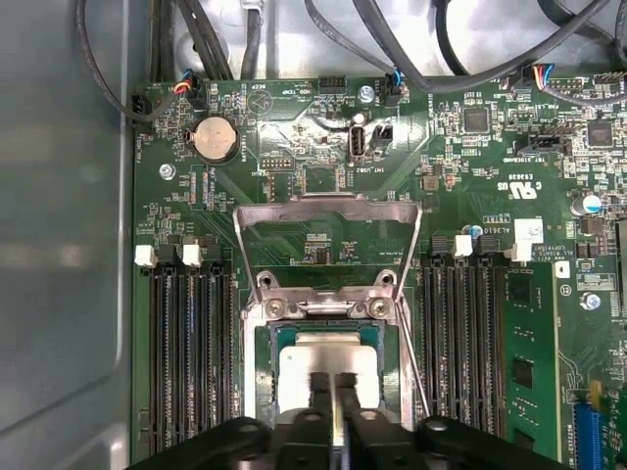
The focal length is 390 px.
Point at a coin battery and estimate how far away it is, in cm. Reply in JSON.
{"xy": [217, 140], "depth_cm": 17.8}
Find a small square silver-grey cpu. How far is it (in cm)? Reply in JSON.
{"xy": [305, 357], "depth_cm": 16.9}
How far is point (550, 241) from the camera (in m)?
0.178
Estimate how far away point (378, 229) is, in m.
0.180
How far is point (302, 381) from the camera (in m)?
0.168
